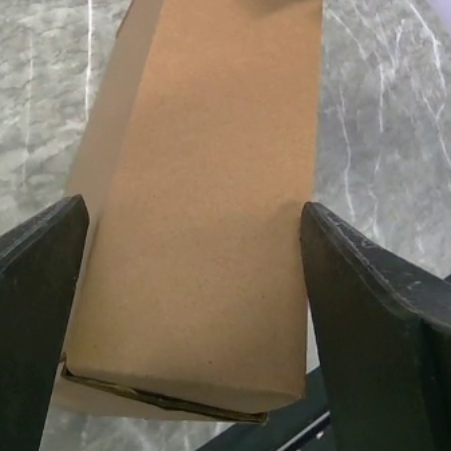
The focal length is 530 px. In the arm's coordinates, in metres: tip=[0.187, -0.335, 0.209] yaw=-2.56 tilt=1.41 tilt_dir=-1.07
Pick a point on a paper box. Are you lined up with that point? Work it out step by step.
Paper box: pixel (192, 173)
Going straight down, the gripper lands at: (191, 212)
Error right in the image ≈ -0.002 m
Error up in the image ≈ 0.010 m
Image right, in the arm's axes = (cos(yaw), sin(yaw)) = (cos(-2.56), sin(-2.56)) = (-0.836, -0.549)
Image up, in the arm's axes = (-sin(yaw), cos(yaw)) = (0.549, -0.836)
Move = error right × image right + error up × image up = -0.002 × (-0.836, -0.549) + 0.010 × (0.549, -0.836) = (0.007, -0.007) m
Goal = tip + move = (0.187, -0.335) + (0.007, -0.007) = (0.194, -0.342) m
Distance to move = √(0.007² + (-0.007)²) = 0.010 m
Lined up (within 0.02 m)? 0.010 < 0.02, so yes
